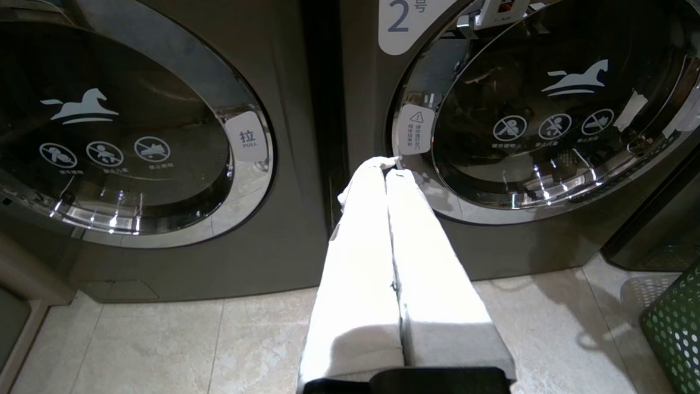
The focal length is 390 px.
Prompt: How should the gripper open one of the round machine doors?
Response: Grip the door at its handle edge and pull it gently outward, without pressing on the glass.

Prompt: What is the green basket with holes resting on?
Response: The tiled floor

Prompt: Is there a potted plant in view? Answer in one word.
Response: No

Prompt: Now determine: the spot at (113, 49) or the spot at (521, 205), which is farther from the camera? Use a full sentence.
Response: Between the spot at (113, 49) and the spot at (521, 205), the one lying at greater depth is the spot at (521, 205).

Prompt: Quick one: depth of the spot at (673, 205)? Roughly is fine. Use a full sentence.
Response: The estimated depth of the spot at (673, 205) from the camera is 88 cm.

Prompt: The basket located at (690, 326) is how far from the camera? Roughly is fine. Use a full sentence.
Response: From the lens, the basket located at (690, 326) is about 82 cm away.

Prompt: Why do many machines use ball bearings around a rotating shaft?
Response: Ball bearings reduce friction, so the shaft turns smoothly and wears more slowly.

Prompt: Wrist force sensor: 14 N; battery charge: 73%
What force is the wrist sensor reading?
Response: The wrist force sensor reads 14 N.

